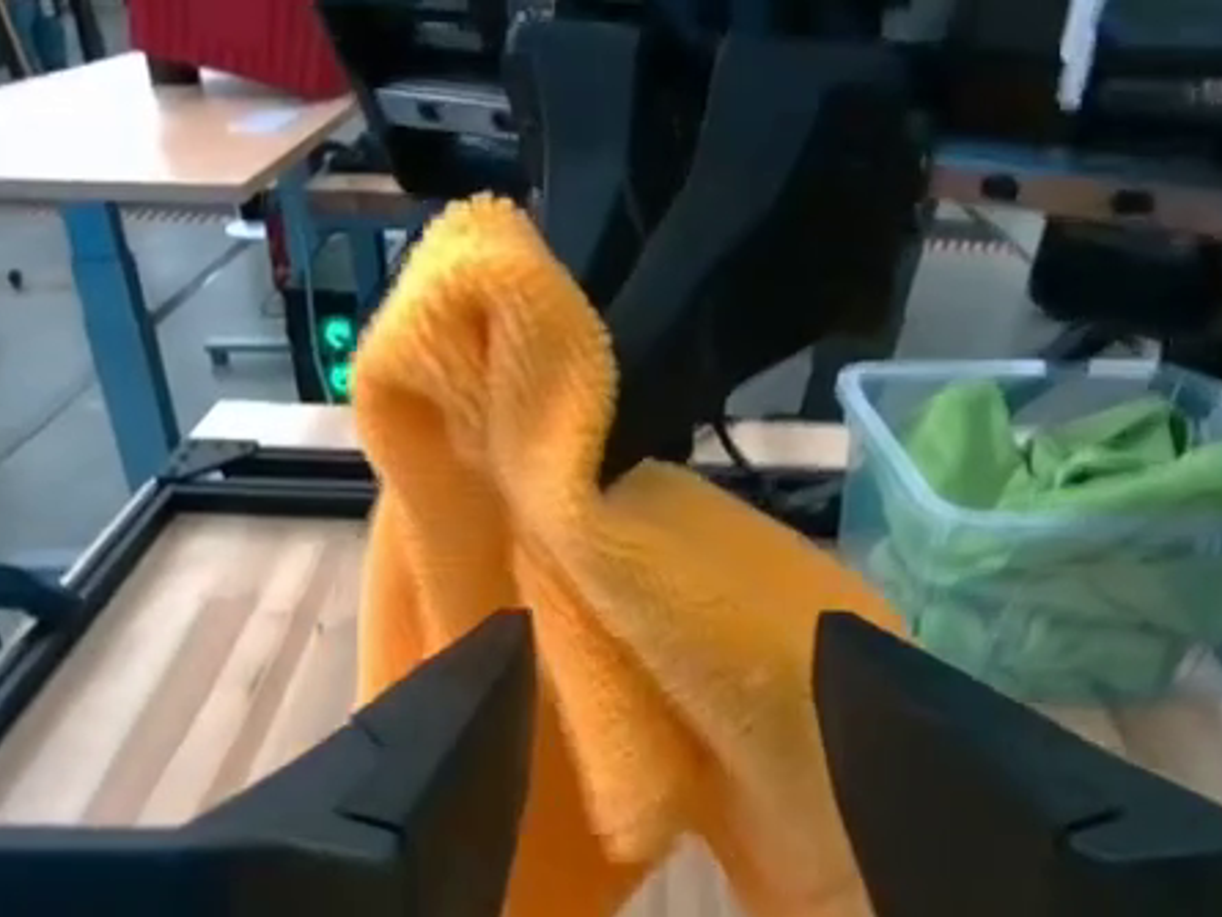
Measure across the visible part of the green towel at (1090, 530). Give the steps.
Real size ≈ 18.4 cm
Edge pixels: (1076, 700), (1100, 412)
Size in the image = √((1100 - 1076)² + (700 - 412)²) = 289 px
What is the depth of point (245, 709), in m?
0.511
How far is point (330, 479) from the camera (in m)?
0.699
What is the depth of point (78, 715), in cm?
50.2
